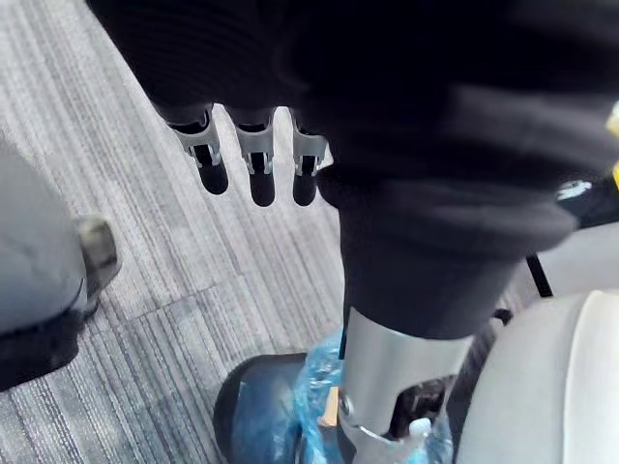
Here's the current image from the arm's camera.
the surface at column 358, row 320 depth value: 80 mm
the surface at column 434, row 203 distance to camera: 60 mm
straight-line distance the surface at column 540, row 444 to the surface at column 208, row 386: 497 mm
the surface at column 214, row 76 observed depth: 71 mm
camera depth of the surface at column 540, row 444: 434 mm
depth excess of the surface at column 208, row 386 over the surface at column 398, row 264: 353 mm
